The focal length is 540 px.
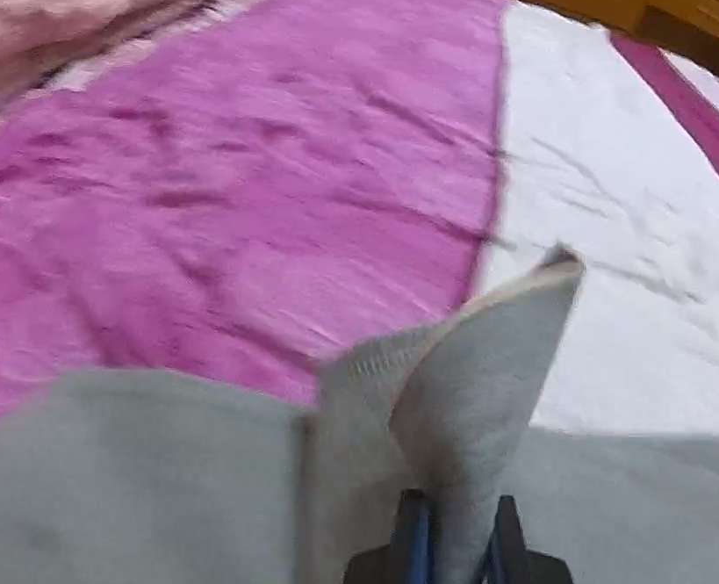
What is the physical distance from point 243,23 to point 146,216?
0.476 m

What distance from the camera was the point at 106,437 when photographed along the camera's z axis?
0.570ft

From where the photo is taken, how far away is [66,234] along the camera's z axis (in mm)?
270

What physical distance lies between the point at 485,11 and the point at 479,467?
3.662ft

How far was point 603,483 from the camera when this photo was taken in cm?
18.4

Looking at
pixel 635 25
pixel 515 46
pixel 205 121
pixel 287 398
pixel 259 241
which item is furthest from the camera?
pixel 635 25

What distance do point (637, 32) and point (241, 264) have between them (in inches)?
96.38

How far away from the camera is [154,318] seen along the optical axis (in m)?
0.226

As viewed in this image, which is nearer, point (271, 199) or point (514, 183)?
point (271, 199)

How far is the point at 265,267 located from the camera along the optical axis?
0.264 metres

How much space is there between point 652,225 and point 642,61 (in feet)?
2.985

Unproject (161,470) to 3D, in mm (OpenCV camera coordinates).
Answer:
(-70, 58, 168)

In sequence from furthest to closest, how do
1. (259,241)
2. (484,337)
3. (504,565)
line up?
(259,241) → (484,337) → (504,565)

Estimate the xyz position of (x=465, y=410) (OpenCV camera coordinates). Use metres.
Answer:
(0.020, 0.023, 0.099)

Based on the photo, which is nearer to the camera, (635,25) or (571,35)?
(571,35)

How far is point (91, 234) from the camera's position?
0.271 metres

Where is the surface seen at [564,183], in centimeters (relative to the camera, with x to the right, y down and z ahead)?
(16.7, -9.5, 42.2)

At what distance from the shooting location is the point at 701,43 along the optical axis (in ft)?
6.328

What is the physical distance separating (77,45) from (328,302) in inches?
18.54

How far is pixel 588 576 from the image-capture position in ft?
0.510

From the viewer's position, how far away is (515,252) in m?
0.325

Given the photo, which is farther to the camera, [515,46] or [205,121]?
[515,46]

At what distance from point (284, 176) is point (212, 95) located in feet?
0.535
